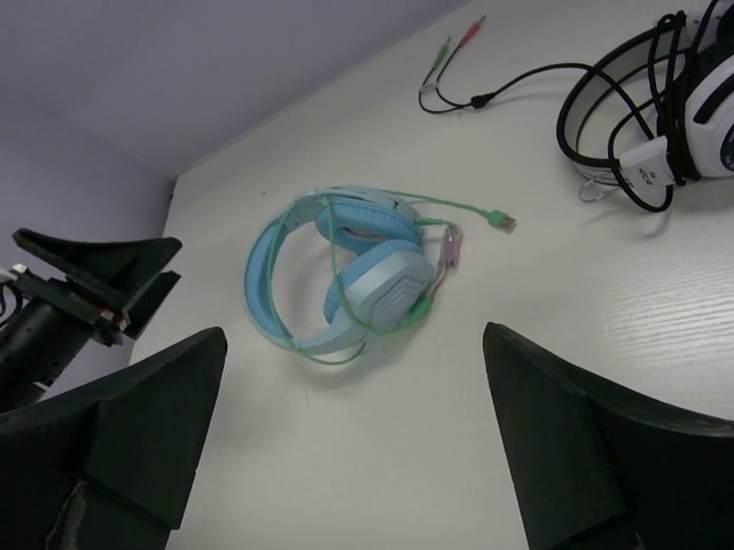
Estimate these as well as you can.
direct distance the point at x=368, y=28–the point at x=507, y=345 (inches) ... 26.5
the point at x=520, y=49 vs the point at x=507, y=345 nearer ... point at x=507, y=345
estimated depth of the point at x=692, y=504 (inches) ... 2.2
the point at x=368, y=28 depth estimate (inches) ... 26.5
